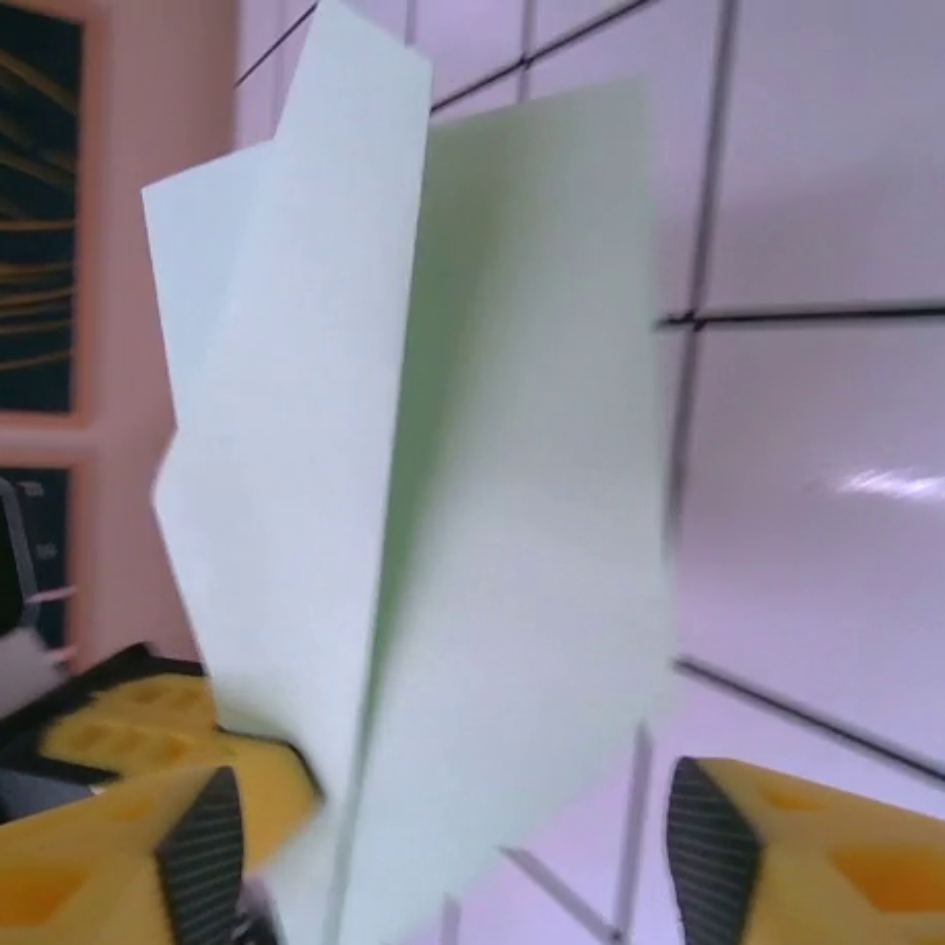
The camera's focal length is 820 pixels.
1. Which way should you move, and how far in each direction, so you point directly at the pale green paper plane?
0.7 cm to the left; 1.2 cm up
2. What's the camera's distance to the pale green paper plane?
13.7 cm
